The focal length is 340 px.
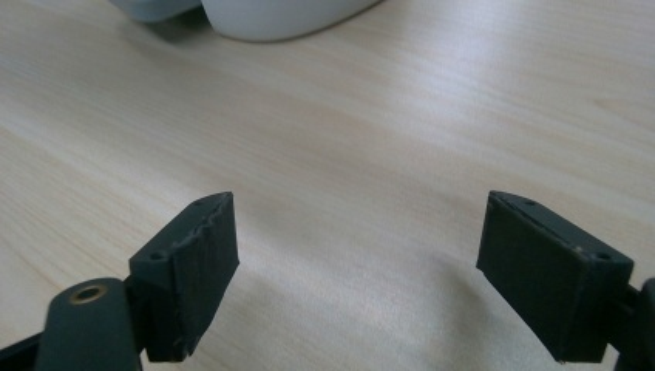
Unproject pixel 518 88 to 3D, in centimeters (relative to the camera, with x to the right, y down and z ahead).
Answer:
(9.6, -4.8, 16.8)

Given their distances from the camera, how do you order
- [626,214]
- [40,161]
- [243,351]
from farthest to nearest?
[40,161] > [626,214] > [243,351]

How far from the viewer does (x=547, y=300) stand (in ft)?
0.220

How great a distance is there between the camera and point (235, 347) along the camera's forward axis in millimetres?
104

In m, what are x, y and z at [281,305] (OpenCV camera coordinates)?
(-0.015, 0.039, 0.110)

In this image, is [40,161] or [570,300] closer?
[570,300]

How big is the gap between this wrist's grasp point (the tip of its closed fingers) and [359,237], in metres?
0.017

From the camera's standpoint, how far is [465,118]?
157mm

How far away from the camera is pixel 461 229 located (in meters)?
0.125

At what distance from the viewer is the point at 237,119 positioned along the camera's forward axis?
0.523 ft

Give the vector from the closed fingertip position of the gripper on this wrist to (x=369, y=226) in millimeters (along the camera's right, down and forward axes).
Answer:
(7, 9, 13)

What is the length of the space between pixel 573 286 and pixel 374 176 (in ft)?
0.277

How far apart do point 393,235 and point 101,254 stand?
107 mm

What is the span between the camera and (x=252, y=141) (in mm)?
151

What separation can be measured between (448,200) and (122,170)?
0.136 meters

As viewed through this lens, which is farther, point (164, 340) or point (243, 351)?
point (243, 351)

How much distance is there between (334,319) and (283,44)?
0.505ft

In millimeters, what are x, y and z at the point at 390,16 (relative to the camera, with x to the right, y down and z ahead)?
(40, -106, 209)

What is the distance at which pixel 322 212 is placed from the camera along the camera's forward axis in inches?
5.10

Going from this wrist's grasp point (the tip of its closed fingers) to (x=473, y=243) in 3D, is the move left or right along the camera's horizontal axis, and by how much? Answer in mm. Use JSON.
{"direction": "right", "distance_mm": 44}

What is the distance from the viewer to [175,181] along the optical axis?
14.0 centimetres

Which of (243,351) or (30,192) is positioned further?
(30,192)

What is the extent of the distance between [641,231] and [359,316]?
10.9 cm

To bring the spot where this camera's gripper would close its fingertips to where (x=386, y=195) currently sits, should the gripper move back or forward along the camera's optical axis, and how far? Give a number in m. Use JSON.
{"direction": "forward", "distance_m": 0.021}

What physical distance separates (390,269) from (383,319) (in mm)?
17

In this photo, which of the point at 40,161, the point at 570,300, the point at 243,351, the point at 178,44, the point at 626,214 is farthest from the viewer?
the point at 178,44

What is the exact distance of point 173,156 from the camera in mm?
147
